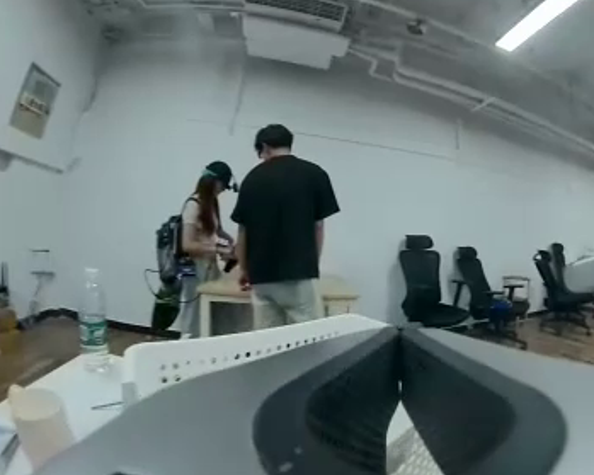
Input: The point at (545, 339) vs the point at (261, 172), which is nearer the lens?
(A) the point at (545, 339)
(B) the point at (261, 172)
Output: (B) the point at (261, 172)
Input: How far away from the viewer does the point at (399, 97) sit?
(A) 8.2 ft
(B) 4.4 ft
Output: (A) 8.2 ft
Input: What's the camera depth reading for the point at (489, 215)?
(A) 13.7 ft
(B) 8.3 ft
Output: (B) 8.3 ft
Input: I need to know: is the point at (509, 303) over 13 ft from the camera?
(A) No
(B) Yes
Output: (A) No
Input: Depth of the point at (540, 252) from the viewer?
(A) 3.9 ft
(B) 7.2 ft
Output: (B) 7.2 ft
